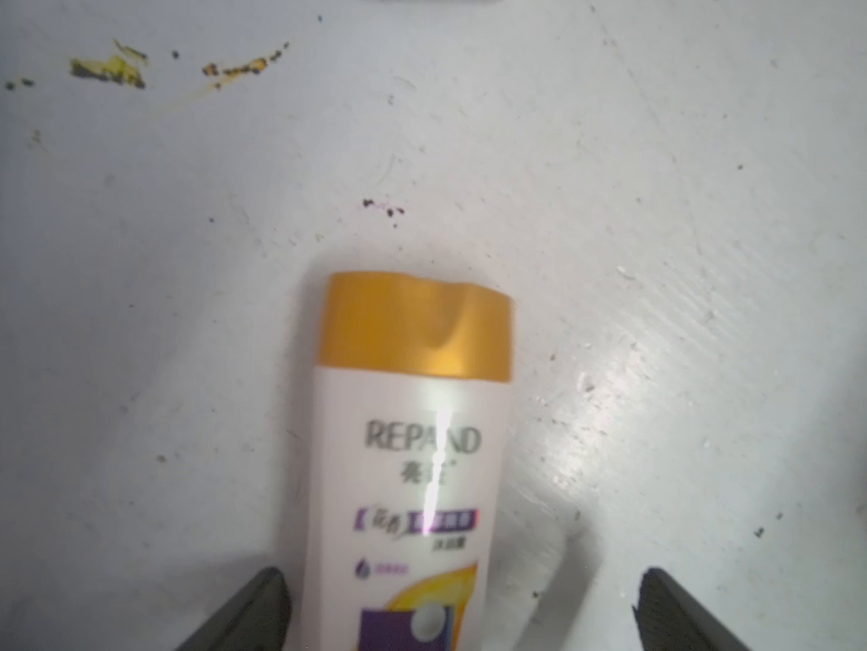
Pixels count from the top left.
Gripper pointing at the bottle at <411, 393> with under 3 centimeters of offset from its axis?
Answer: no
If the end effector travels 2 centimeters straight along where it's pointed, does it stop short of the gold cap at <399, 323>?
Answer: no
